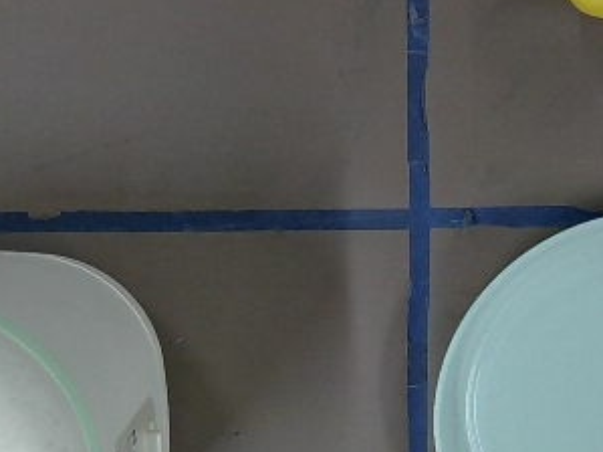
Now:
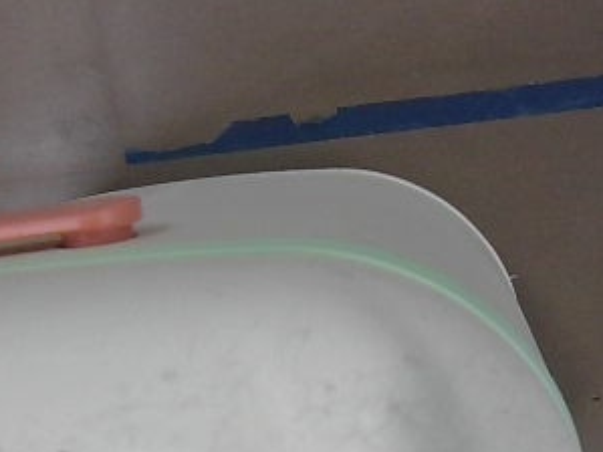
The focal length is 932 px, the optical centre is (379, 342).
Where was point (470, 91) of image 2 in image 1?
[152, 210]
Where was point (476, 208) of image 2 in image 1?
[154, 290]
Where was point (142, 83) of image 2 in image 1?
out of view
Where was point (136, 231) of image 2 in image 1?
out of view
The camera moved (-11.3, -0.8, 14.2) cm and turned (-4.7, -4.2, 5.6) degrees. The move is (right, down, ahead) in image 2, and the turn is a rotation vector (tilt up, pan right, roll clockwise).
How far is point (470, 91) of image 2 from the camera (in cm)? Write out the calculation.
In image 1: (152, 210)
Lens distortion: small
Corrected for the turn = (152, 210) rotated by (4.7, 4.2, -5.6) degrees = (205, 153)
Parallax in x = 205 - 470 = -265 px
Pixels from centre = 205 - 379 = -174 px
Depth = (focal length × move right - pixels from centre × move ahead) / parallax = (932 × (-11.3) - (-174) × 14.2) / (-265) = (-10531.6 - (-2470.8)) / (-265) = -8060.8 / (-265) = 30.4 cm
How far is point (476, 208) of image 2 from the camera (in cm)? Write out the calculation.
In image 1: (154, 290)
Lens distortion: small
Corrected for the turn = (154, 290) rotated by (4.7, 4.2, -5.6) degrees = (216, 233)
Parallax in x = 216 - 476 = -260 px
Pixels from centre = 216 - 379 = -163 px
Depth = (focal length × move right - pixels from centre × move ahead) / parallax = (932 × (-11.3) - (-163) × 14.2) / (-260) = (-10531.6 - (-2314.6)) / (-260) = -8217 / (-260) = 31.6 cm
